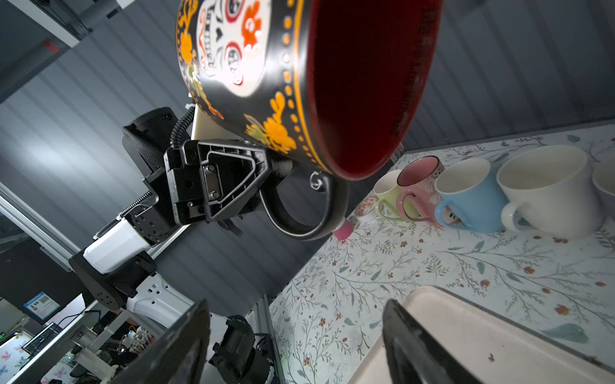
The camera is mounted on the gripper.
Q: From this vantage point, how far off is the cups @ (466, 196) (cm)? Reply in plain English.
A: Relative to the camera, the cups @ (466, 196) sits at a depth of 34.1 cm.
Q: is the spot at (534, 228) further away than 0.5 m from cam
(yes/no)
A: no
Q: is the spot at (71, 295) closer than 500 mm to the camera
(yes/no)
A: no
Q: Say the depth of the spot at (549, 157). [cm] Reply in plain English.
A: The spot at (549, 157) lies at roughly 29.4 cm from the camera.
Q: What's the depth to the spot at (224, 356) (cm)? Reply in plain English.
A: Looking through the camera, the spot at (224, 356) is about 40.9 cm away.
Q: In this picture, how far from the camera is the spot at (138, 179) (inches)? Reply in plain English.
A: In this image, the depth of the spot at (138, 179) is roughly 26.7 in.
